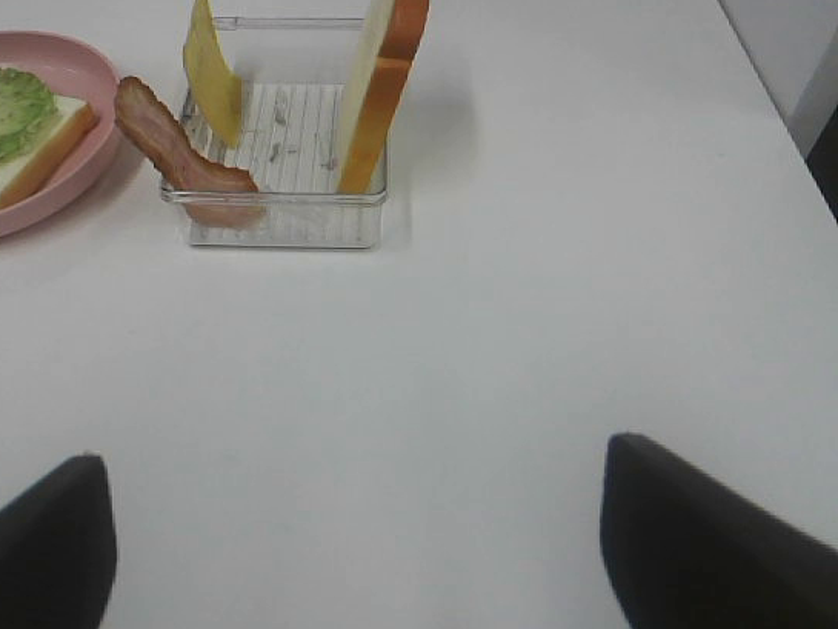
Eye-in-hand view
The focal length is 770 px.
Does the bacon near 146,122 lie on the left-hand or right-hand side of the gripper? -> left
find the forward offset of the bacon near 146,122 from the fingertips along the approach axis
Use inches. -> 13.4 in
